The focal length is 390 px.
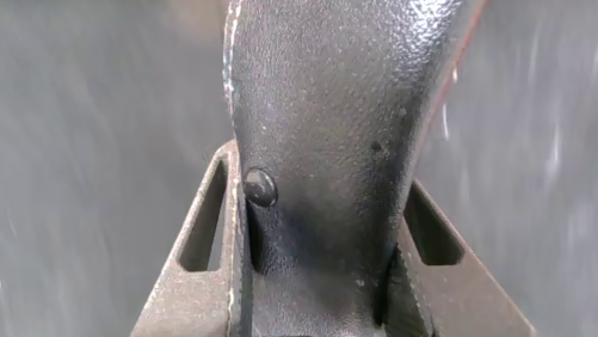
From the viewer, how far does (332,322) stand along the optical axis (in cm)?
9.4

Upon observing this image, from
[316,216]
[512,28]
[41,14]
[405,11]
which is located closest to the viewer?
[405,11]

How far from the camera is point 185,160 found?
9.30 inches

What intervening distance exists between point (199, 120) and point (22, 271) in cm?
15.5

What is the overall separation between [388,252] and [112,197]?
0.204 meters

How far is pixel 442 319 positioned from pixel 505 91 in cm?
22.6

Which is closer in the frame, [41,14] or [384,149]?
[384,149]

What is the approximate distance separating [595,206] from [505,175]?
73mm

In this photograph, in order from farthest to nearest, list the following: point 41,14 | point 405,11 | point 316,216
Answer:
point 41,14 → point 316,216 → point 405,11

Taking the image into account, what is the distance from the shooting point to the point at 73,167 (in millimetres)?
228

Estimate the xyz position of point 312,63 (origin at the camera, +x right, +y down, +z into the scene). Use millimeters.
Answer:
(2, -18, 65)

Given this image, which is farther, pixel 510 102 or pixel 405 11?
pixel 510 102

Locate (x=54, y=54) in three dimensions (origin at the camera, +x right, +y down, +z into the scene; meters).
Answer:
(-0.142, -0.066, 0.211)

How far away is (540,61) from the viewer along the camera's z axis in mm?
250

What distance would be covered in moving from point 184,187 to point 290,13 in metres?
0.195

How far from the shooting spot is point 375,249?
0.083 m

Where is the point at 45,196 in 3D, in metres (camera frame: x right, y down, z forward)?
(-0.159, 0.018, 0.230)

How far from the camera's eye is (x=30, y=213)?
231 millimetres

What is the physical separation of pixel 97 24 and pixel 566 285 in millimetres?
363

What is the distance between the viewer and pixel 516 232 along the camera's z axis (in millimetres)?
279

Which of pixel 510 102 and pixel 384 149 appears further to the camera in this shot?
pixel 510 102

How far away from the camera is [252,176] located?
8.0cm

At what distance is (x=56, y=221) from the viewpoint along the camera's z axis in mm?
234
